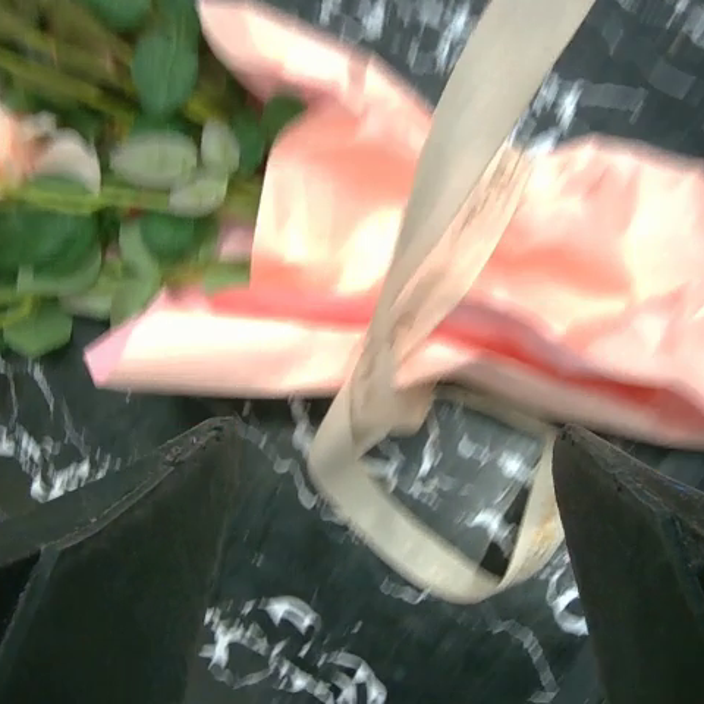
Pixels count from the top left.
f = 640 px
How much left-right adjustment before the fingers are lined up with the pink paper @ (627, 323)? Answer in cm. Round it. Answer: It's 10cm right.
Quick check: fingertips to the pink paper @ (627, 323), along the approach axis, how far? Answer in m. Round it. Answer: 0.11m along the approach axis.
